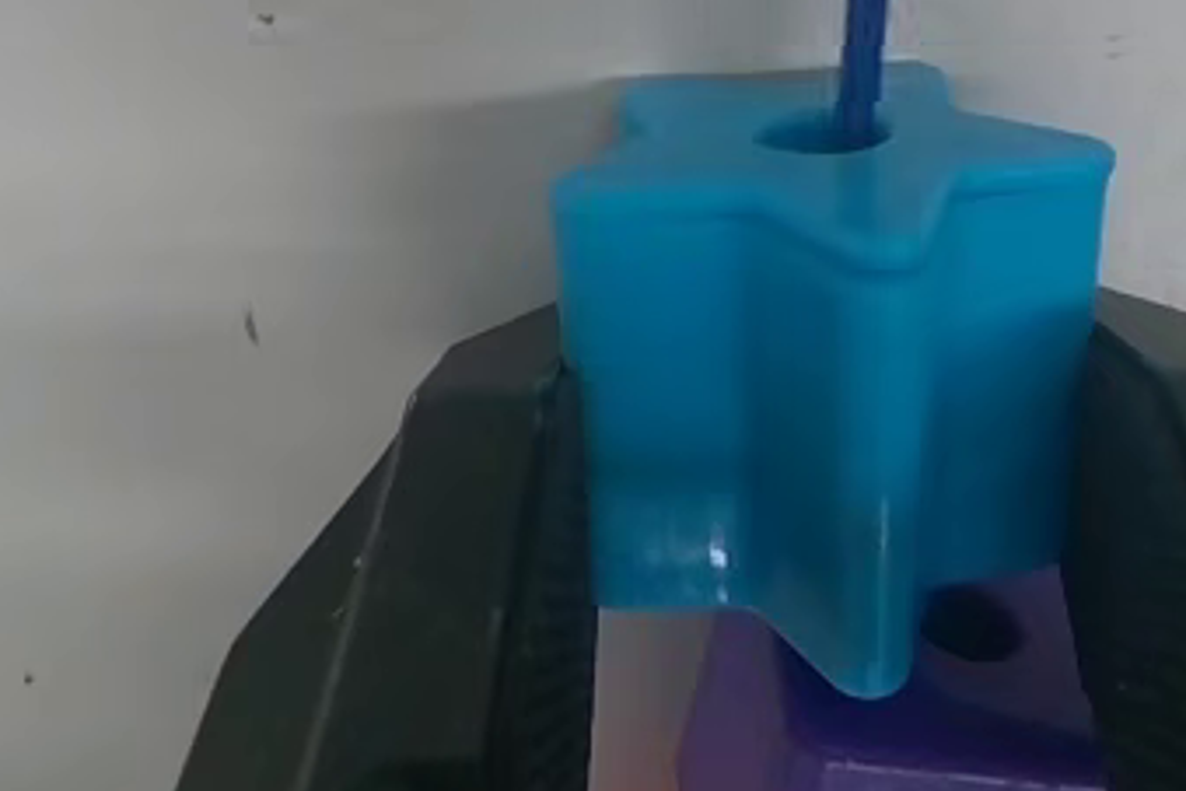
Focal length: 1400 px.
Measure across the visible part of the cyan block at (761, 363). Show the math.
Real span: about 3.1 cm
Endpoints: (564, 338), (1067, 402)
Apparent span = sqrt((1067 - 564)^2 + (402 - 338)^2) = 507 px
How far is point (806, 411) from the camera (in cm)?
7.8
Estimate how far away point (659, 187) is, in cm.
7.8
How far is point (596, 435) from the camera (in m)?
0.084
